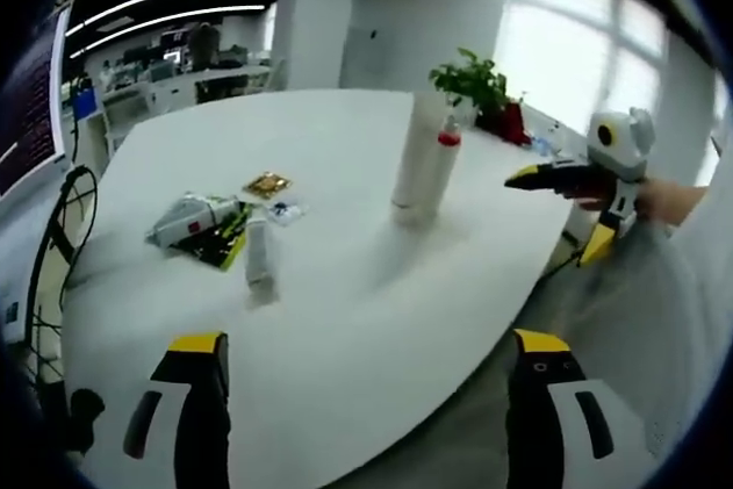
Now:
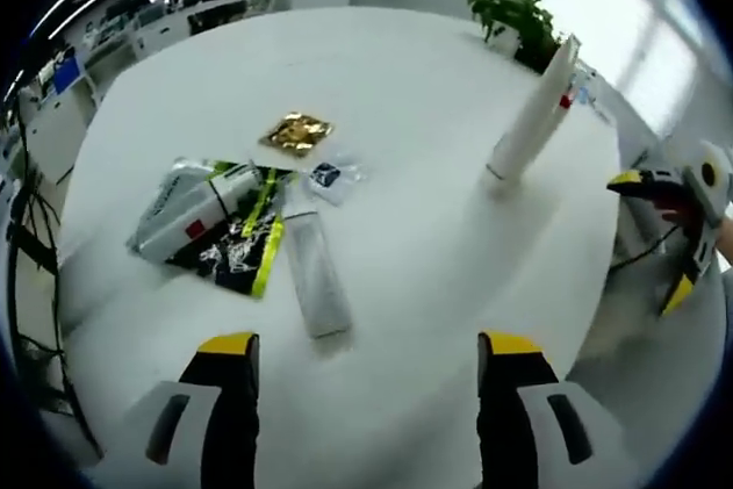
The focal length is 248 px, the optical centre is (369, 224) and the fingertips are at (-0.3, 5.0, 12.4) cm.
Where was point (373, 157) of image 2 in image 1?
[316, 201]
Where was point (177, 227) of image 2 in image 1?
[182, 223]
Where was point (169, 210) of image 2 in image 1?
[178, 214]
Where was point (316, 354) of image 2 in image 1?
[250, 304]
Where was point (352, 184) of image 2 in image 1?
[297, 215]
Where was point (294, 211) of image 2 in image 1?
[254, 220]
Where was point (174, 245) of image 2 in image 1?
[179, 235]
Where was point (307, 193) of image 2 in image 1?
[265, 216]
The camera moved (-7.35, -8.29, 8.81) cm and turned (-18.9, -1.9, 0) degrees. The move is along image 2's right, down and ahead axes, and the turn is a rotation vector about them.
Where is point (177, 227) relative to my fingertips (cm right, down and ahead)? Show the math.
Match in image 1: (182, 223)
Lens distortion: large, but it mostly cancels out here
Without the rotation = (182, 223) rotated by (18.9, 1.9, 0) degrees = (184, 139)
Shift in y = 139 - 227 = -88 px
Pixels from centre = 139 - 224 = -85 px
Depth = (focal length · move down - pixels from centre · move ahead) / shift = (248 · (-8.29) - (-85) · 8.81) / (-88) = (-2055.92 - (-748.85)) / (-88) = -1307.07 / (-88) = 14.9 cm
Right of the camera ≈ -14.8 cm
Down from the camera ≈ 0.2 cm
From the fingertips = (right, down, depth) - fingertips = (-14.8, 0.2, 14.9) - (-0.3, 5.0, 12.4) = (-14.5, -4.8, 2.5) cm
Would closing now pinch that exact spot? no
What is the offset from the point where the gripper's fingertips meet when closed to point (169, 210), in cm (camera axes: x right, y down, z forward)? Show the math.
Match in image 1: (178, 214)
Lens distortion: large, but it mostly cancels out here
Without the rotation = (178, 214) rotated by (18.9, 1.9, 0) degrees = (178, 129)
Shift in y = 129 - 210 = -81 px
Pixels from centre = 129 - 224 = -95 px
Depth = (focal length · move down - pixels from centre · move ahead) / shift = (248 · (-8.29) - (-95) · 8.81) / (-81) = (-2055.92 - (-836.95)) / (-81) = -1218.97 / (-81) = 15.0 cm
Right of the camera ≈ -16.0 cm
Down from the camera ≈ -1.1 cm
From the fingertips = (right, down, depth) - fingertips = (-16.0, -1.1, 15.0) - (-0.3, 5.0, 12.4) = (-15.7, -6.1, 2.6) cm
Would closing now pinch that exact spot? no
